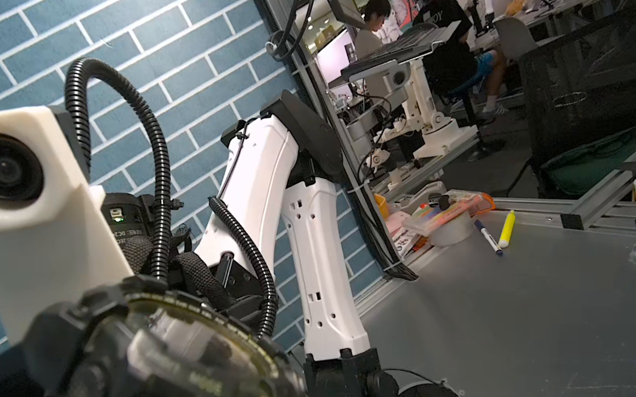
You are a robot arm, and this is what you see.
Tell me: pixel (369, 280) or pixel (268, 226), which is nearer the camera? Tell me briefly.
That's pixel (268, 226).
Does pixel (290, 105) sit beyond the 30 cm mark from the camera? Reply YES or NO.
YES
Can you tell if pixel (77, 169) is closer to the camera than pixel (249, 164)? Reply YES or NO.
YES
Looking at this photo, what's the depth of pixel (565, 37)? Tell me briefly.
130.1 cm or so.
Along the viewing direction, how far away is pixel (354, 225)? Tell me briefly.
Depth: 72.2 cm.
What's the straight distance from pixel (565, 37) over to pixel (354, 225)? Tell me briefly.
Looks like 105.5 cm.
What's the length of the vector from pixel (77, 169) to pixel (290, 105)? Tell me briefly.
Roughly 30.6 cm in a straight line.
